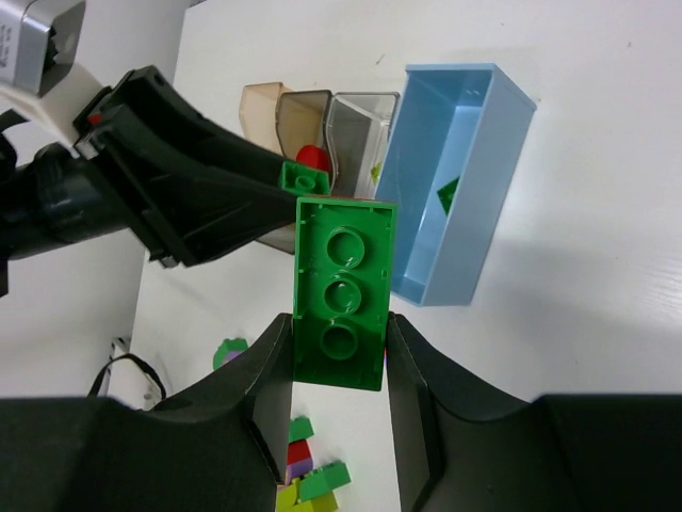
Query: depth check: the surface at (444, 217) vs the long green brick near (343, 288), which is farther
Result: The surface at (444, 217).
Query: Okay, the surface at (439, 173) versus the surface at (280, 124): which one's closer to the camera?
Result: The surface at (439, 173).
Query: Roughly how far is the surface at (444, 217) from the long green brick near (343, 288) in the actual scene? Measure in inches.
Result: 9.7 in.
Query: Next: the surface at (628, 291) or the surface at (301, 475), which is closer to the camera?
Result: The surface at (628, 291).
Query: The surface at (647, 96) is how far from the camera? Measure in inches.
Result: 10.6 in.
